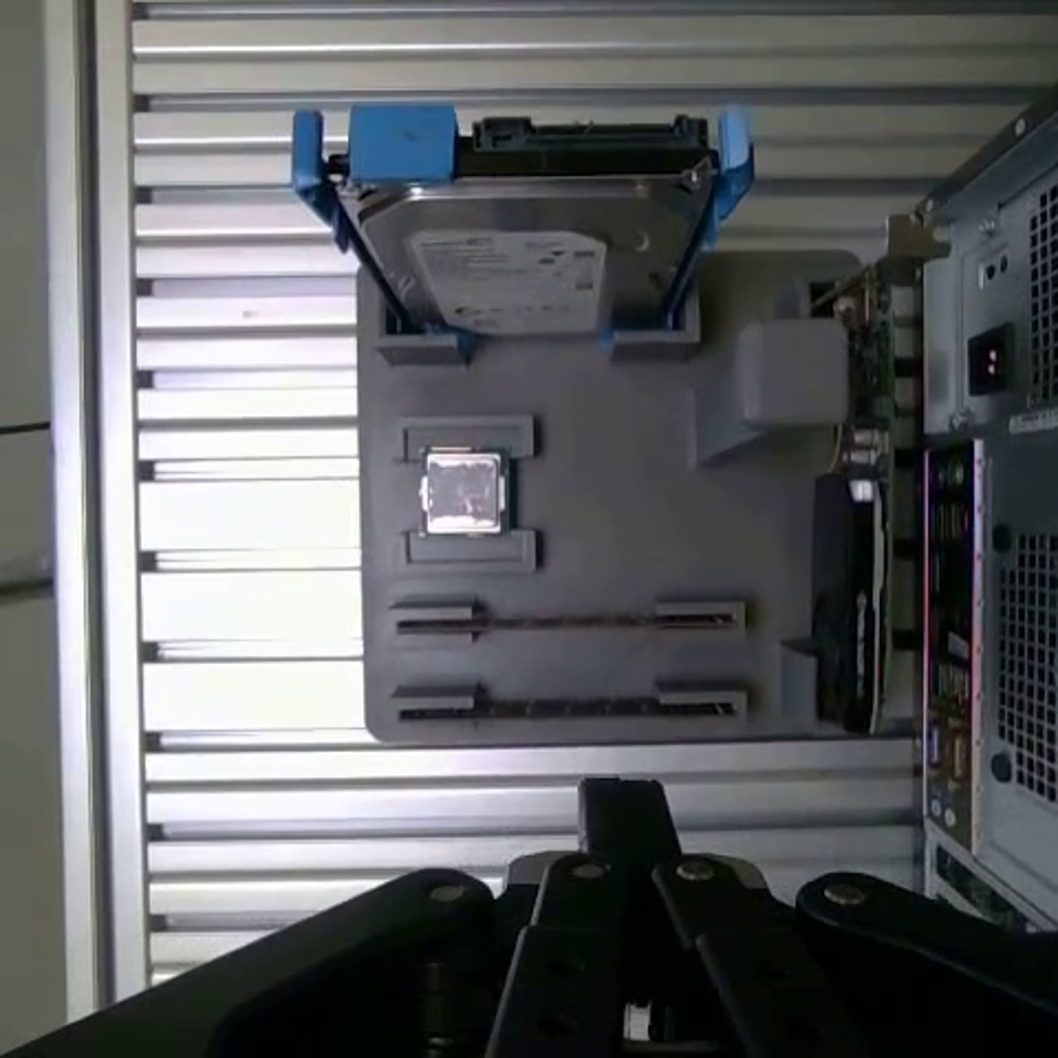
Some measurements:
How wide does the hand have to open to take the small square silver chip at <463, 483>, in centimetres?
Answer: About 3.4 cm
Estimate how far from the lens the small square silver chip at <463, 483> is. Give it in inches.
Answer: About 14.1 in
